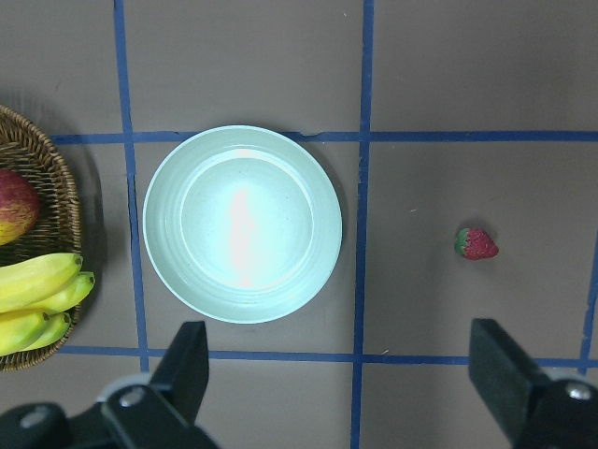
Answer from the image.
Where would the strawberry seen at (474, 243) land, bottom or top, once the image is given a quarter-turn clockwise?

bottom

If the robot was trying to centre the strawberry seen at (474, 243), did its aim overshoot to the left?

yes

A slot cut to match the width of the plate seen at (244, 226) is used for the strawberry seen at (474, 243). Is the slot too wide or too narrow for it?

too wide

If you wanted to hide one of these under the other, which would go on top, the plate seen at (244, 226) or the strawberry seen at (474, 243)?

the plate

